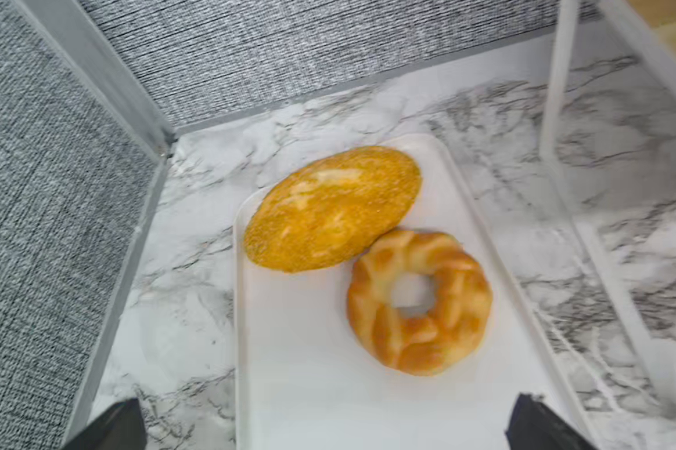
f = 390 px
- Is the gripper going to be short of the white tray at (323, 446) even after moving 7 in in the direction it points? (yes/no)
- No
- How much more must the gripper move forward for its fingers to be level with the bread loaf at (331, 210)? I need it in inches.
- Around 8.1 in
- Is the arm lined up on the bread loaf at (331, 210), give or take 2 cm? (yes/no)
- No
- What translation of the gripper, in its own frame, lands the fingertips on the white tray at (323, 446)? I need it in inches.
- 0.1 in right, then 6.4 in down, then 3.8 in forward
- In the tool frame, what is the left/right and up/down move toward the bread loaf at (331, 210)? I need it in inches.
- 0.4 in right, then 2.3 in down
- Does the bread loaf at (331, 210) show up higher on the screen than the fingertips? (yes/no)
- Yes
